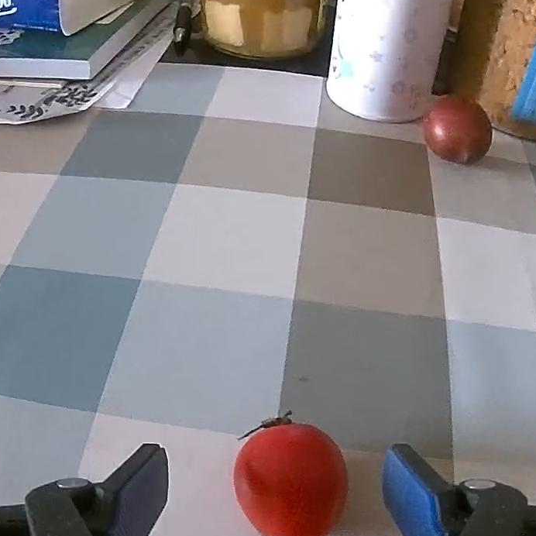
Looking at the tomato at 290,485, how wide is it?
The width of the tomato at 290,485 is 0.034 m.

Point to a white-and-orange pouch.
I don't see the white-and-orange pouch anywhere in the frame.

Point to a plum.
458,129

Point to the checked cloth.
196,250

